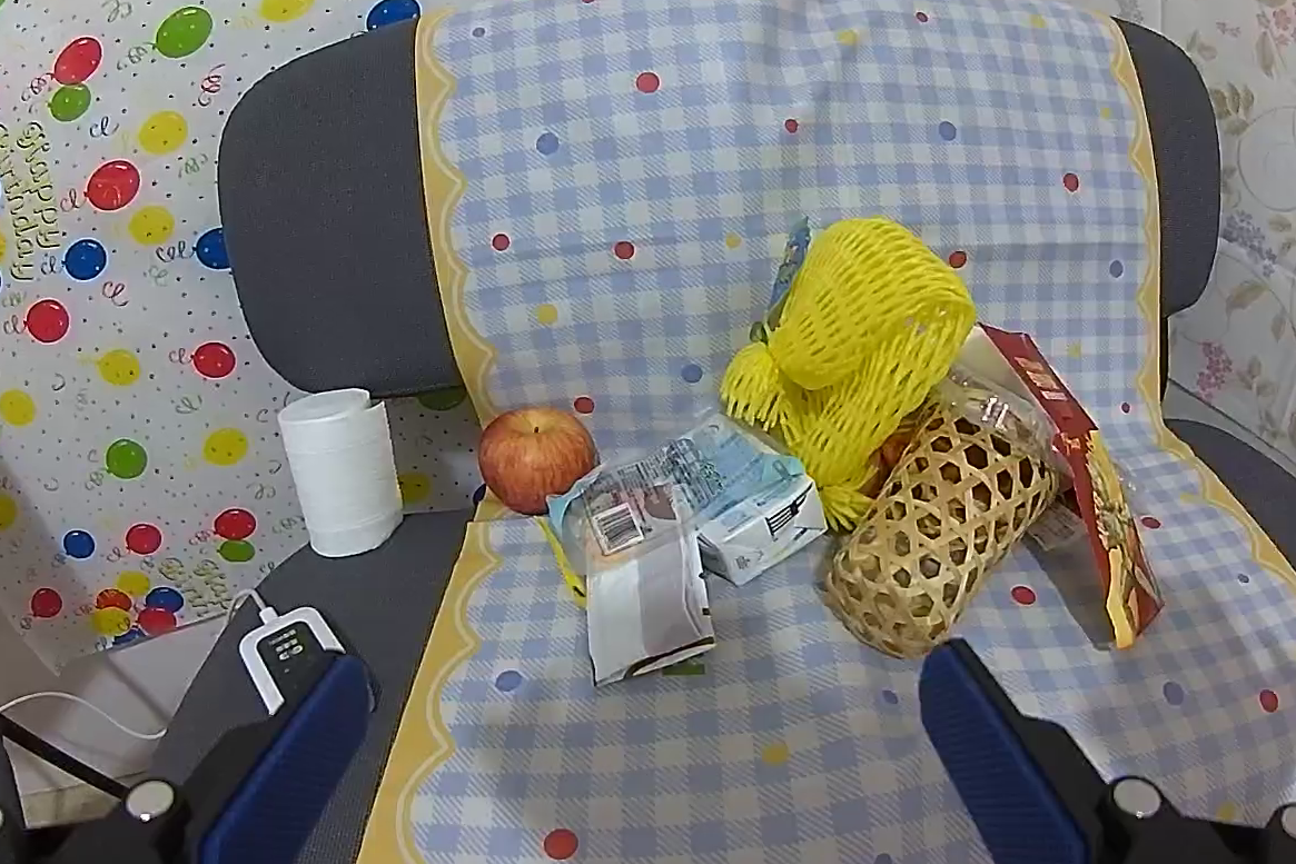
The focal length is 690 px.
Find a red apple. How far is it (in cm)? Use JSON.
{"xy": [532, 452], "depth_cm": 45.5}
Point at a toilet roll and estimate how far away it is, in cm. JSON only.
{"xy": [334, 436], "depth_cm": 42.1}
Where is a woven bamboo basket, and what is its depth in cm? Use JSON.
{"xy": [965, 492], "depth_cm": 30.5}
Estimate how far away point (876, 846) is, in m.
0.24
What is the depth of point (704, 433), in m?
0.44
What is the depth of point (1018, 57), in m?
0.40
